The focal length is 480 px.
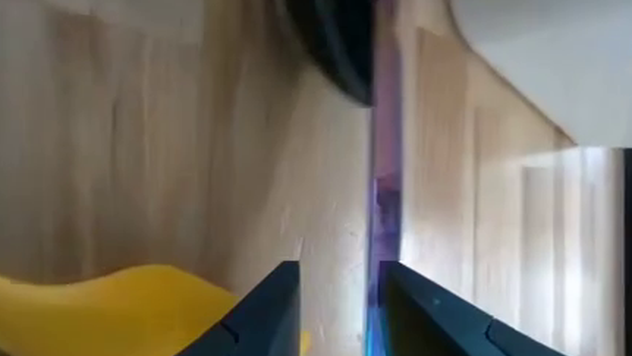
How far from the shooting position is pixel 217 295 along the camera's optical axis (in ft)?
0.35

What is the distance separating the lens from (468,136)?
0.665 ft

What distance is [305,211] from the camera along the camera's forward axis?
0.13 metres

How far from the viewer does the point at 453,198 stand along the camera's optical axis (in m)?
0.19

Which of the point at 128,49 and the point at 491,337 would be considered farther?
the point at 128,49

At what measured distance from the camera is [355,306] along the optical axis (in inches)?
5.80

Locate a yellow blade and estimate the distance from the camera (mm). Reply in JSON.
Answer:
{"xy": [116, 305], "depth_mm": 89}

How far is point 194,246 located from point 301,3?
0.211ft

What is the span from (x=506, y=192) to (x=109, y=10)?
0.622 feet

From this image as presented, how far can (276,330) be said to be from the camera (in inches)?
2.70

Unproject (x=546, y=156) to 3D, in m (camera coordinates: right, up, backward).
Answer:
(0.125, 0.012, -0.260)

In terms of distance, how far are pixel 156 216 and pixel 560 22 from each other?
15.3 centimetres

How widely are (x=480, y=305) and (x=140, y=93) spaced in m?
0.17

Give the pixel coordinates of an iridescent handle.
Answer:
[380, 197]

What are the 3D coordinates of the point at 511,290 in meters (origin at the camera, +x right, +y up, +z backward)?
(0.093, -0.054, -0.225)

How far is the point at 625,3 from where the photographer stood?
0.15 metres

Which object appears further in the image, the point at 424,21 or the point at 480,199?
the point at 480,199

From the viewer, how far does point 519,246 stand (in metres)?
0.23

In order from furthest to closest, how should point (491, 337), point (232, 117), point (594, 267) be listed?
1. point (594, 267)
2. point (232, 117)
3. point (491, 337)
